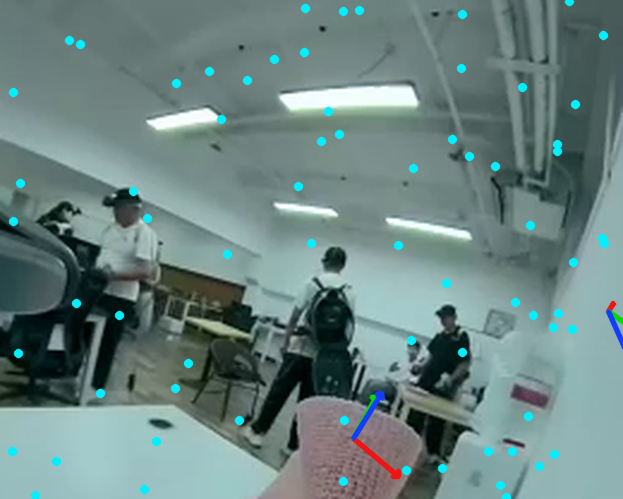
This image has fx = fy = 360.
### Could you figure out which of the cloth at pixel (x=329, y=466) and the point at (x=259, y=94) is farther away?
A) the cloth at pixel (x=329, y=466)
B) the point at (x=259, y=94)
B)

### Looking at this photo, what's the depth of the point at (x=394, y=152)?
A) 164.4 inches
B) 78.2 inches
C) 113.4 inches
A)

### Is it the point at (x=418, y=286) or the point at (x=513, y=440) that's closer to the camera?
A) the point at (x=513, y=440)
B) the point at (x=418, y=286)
A)

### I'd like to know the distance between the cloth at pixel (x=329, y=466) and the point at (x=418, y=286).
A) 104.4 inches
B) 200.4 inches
B)

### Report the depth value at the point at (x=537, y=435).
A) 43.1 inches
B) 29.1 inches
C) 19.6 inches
A)

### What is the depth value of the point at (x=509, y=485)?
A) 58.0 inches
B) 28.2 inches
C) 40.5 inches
C)

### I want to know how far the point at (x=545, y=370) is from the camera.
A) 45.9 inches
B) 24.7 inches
A)

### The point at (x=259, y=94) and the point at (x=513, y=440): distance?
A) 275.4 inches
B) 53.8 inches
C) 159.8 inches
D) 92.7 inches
C)

